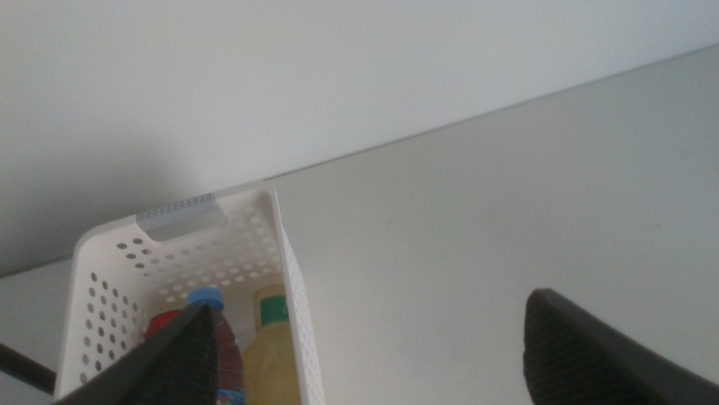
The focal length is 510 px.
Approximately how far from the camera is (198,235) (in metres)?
0.475

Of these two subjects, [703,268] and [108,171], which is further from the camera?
[108,171]

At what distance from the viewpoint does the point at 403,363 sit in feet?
1.556

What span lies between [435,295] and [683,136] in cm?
33.9

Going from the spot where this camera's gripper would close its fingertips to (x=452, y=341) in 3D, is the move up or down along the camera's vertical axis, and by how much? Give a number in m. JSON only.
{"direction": "down", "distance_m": 0.099}

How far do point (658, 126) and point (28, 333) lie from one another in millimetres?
753

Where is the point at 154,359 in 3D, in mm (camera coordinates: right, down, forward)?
(-36, 28, 90)

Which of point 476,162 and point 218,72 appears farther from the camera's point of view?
point 476,162

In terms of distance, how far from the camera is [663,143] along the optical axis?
1.880ft

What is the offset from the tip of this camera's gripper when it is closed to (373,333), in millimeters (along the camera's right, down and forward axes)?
(10, 97, 378)

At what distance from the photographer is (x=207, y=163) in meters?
0.589

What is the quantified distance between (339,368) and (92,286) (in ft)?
0.756

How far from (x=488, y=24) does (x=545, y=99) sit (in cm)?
17.0

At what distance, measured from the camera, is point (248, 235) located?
487 millimetres

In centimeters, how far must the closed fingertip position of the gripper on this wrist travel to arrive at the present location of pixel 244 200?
34.8

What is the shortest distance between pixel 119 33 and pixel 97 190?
21.3cm

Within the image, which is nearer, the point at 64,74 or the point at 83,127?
the point at 64,74

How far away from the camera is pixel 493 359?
1.511ft

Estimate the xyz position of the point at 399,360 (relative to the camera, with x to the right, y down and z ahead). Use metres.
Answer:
(0.038, 0.148, 0.476)

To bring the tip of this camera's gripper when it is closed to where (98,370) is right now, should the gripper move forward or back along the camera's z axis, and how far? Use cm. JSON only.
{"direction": "forward", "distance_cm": 28.9}

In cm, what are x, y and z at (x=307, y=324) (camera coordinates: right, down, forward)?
(-4.6, 10.8, 45.2)

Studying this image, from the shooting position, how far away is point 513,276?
50.6 cm

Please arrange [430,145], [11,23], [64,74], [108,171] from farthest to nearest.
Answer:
[430,145] → [108,171] → [64,74] → [11,23]

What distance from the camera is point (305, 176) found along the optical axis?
25.30 inches

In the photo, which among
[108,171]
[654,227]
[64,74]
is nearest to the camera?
[64,74]

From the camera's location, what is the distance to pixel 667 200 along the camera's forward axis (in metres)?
0.528

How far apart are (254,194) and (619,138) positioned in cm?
42.2
